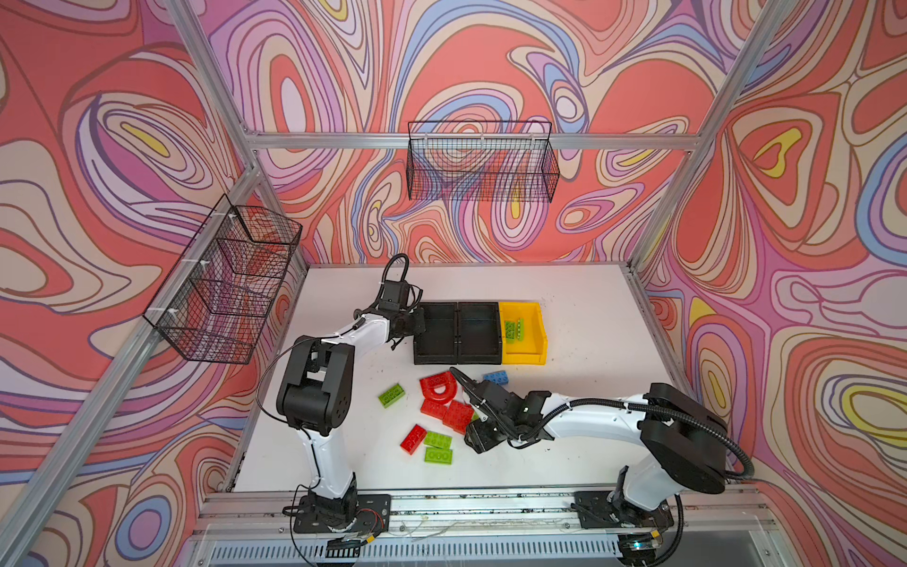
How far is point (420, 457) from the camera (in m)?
0.821
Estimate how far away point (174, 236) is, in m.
0.700
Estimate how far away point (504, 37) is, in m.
0.786
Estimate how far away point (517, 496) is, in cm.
78.3
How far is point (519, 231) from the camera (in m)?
1.193
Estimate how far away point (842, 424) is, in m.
0.598
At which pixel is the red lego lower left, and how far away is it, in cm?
(417, 433), 83.7 cm
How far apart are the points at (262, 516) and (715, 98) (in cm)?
145.0
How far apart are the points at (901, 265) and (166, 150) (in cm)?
127.7
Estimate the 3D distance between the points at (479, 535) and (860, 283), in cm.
82.4
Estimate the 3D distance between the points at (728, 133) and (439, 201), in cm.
78.0
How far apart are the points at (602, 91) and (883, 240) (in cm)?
61.6
